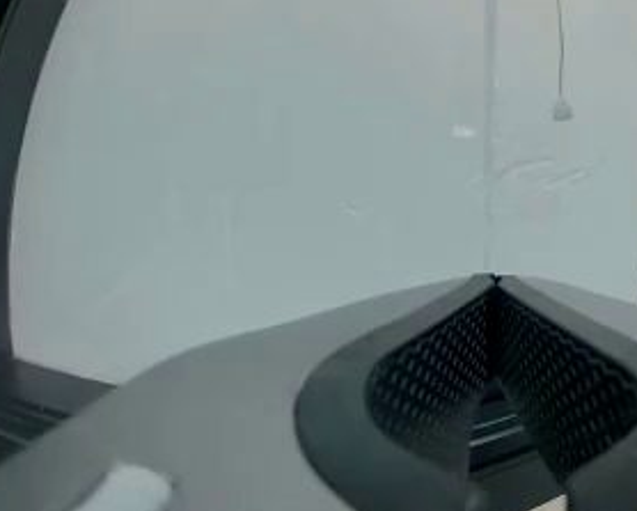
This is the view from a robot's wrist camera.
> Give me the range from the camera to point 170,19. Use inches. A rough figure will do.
Maybe 10 inches.
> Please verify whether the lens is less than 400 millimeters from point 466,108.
Yes.
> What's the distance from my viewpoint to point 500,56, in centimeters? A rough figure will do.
The depth is 28 centimeters.
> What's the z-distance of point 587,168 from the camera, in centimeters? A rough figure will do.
I'd say 31 centimeters.
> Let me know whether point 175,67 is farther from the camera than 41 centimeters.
No.
